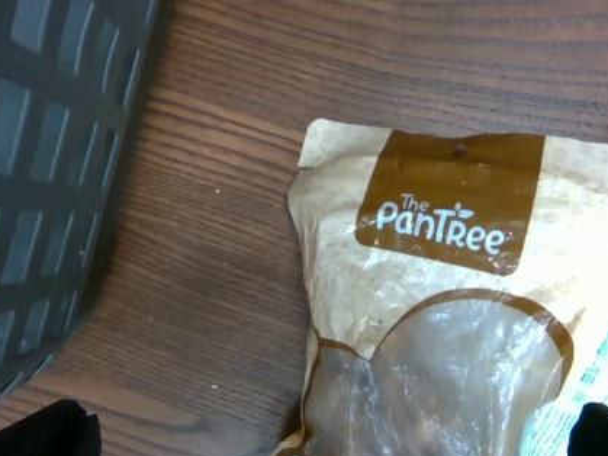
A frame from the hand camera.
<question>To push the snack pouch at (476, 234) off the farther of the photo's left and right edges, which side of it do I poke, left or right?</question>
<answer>Right.</answer>
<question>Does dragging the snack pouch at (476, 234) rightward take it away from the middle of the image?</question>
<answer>Yes.</answer>
